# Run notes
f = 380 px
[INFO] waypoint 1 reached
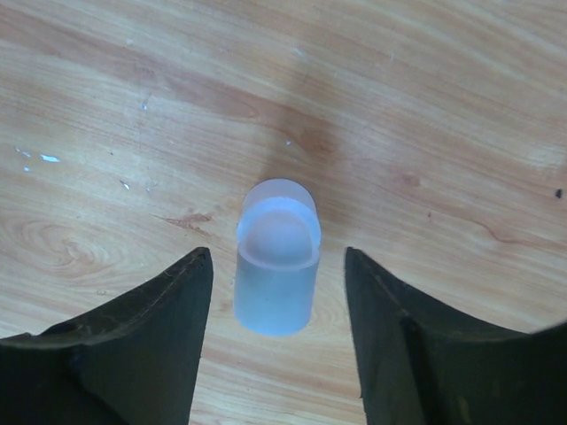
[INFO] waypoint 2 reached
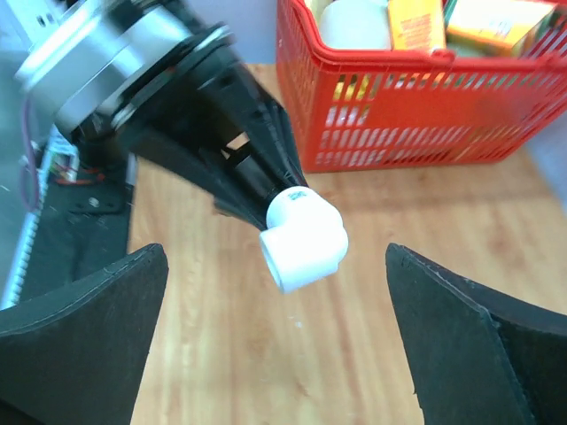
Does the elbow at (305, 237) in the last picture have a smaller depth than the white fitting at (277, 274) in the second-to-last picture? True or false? False
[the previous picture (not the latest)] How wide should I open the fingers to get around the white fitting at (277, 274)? 1.3 inches
